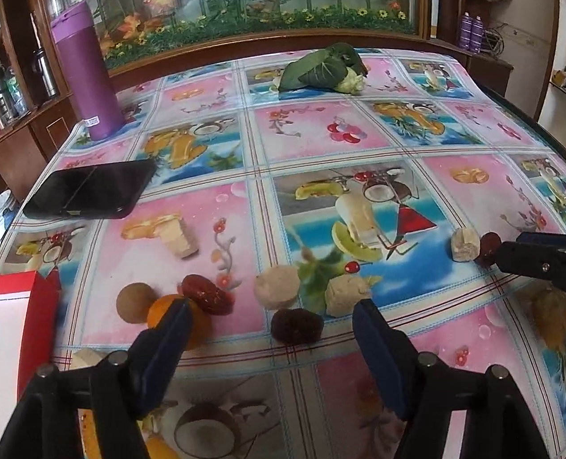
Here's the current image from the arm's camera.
Check which of the spot at 483,144 and the spot at 179,18 is farther from the camera.
The spot at 179,18
How far apart, point to point, are the spot at 483,144 and the spot at 303,318?
About 0.308 metres
What's the distance from my viewpoint to the spot at 245,248?
About 0.177 metres
Work out how far the spot at 260,171 is from the spot at 302,138.
About 0.068 metres
